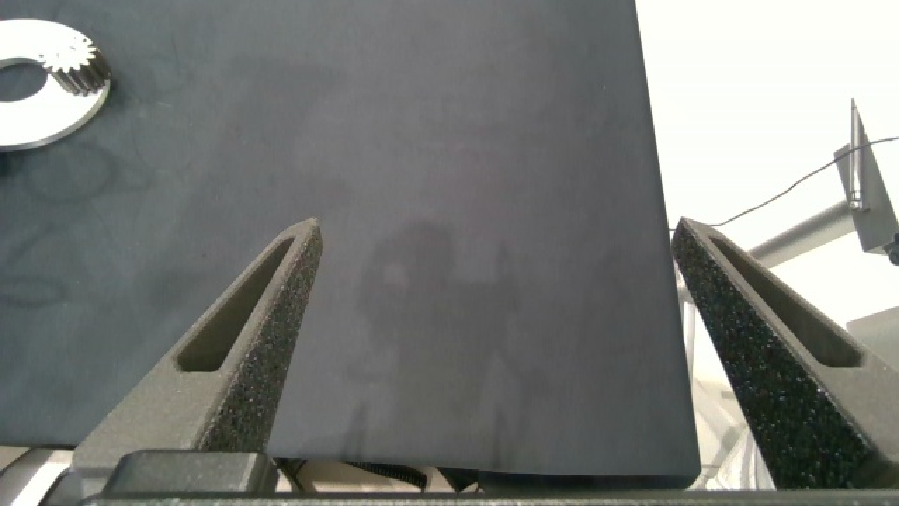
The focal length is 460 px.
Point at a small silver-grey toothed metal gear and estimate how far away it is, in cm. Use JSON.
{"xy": [76, 65], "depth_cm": 37.7}
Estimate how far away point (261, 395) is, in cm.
8.6
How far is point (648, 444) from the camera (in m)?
0.36
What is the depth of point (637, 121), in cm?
48.9
